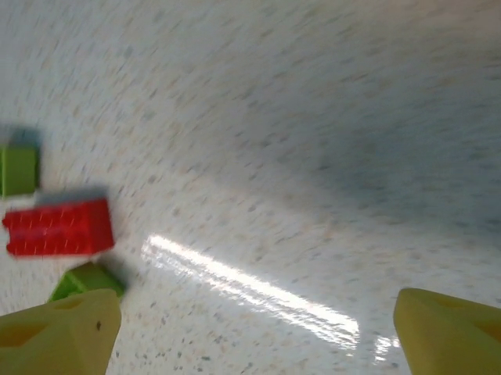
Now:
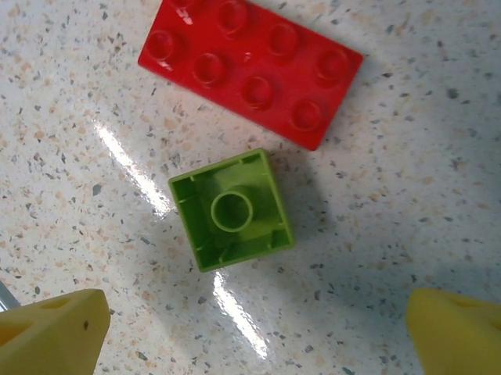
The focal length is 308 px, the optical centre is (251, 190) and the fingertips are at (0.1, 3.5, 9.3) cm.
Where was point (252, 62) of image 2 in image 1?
[48, 233]
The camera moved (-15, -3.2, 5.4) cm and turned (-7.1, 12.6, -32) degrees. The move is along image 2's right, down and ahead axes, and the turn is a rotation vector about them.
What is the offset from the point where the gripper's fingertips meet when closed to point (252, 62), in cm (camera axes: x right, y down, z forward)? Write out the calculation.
Same point in image 1: (48, 233)
Lens distortion: small
Corrected for the turn = (48, 233) rotated by (7.1, -12.6, 32) degrees = (-47, 41)
Disparity in x = -47 - 252 = -299 px
Pixels from centre = -47 - 251 = -298 px
Depth = (focal length * move right - pixels from centre * move ahead) / disparity = (308 * (-15) - (-298) * 5.4) / (-299) = (-4620 - (-1609.2)) / (-299) = -3010.8 / (-299) = 10.1 cm
Right of the camera = (x - centre x) * depth / focal length = (252 - 251) * 10.1 / 308 = 0.0 cm
Down from the camera = (y - centre y) * depth / focal length = (62 - 190) * 10.1 / 308 = -4.2 cm
Offset = (right, down, depth) - fingertips = (0.0, -4.2, 10.1) - (0.1, 3.5, 9.3) = (-0.1, -7.7, 0.8) cm
Between the fingers? no
